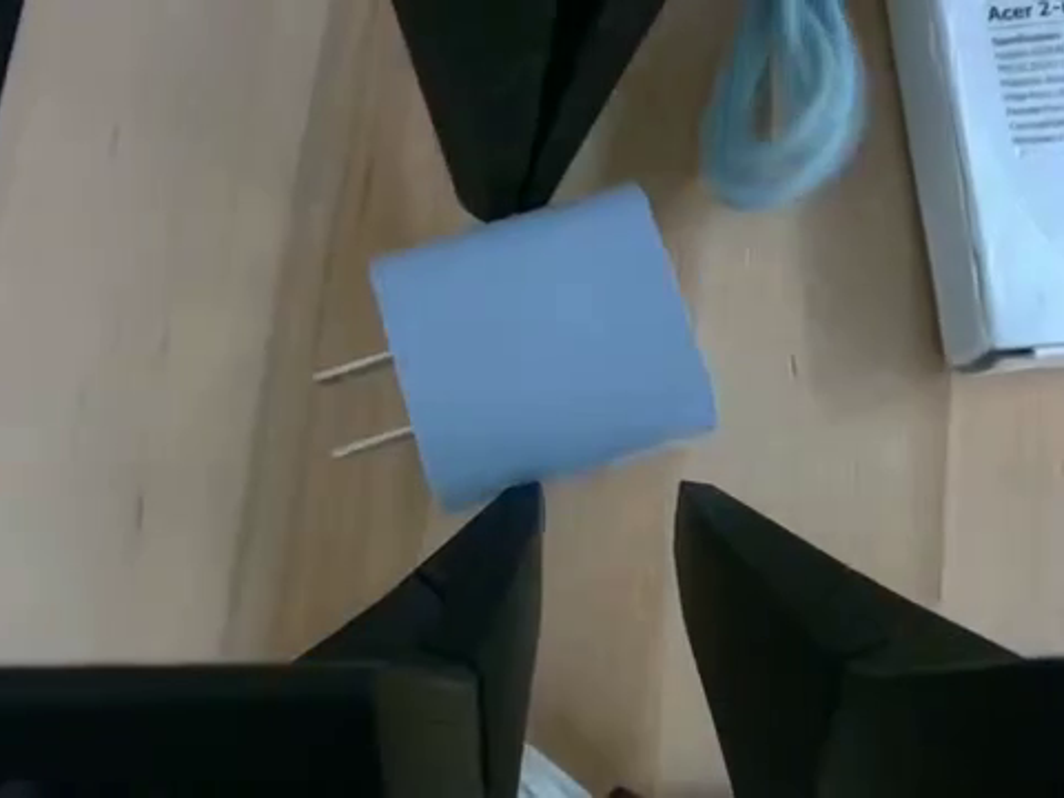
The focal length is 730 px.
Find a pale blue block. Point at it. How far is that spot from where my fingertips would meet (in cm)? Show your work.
Where the fingertips would meet: at (627, 522), depth ~ 10.9 cm
Pale blue block: at (553, 375), depth ~ 9.7 cm
Forward = object depth - fingertip depth = 9.7 - 10.9 = -1.2 cm
Right of the fingertips ~ -1.1 cm
Down from the fingertips ~ -2.2 cm
Straight-line distance = sqrt(forward**2 + right**2 + down**2) = sqrt((-1.2)**2 + (-1.1)**2 + (-2.2)**2) = 2.7 cm
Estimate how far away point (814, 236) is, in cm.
12.6
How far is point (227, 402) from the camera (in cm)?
12.6
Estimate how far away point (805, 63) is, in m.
0.121
